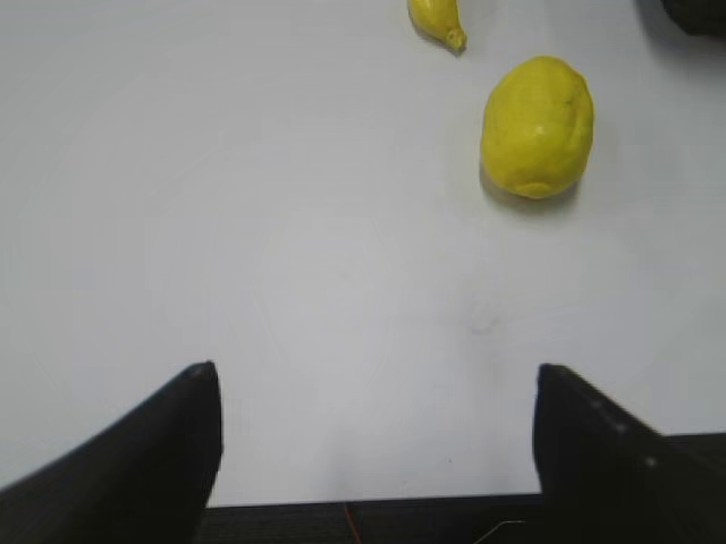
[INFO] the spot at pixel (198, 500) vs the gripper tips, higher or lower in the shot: lower
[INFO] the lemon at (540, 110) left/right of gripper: right
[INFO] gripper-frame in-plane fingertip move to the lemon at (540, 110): right 3.7 in; up 1.5 in
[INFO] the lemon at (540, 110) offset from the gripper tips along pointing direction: 8.6 in
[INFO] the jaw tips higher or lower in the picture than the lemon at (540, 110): lower
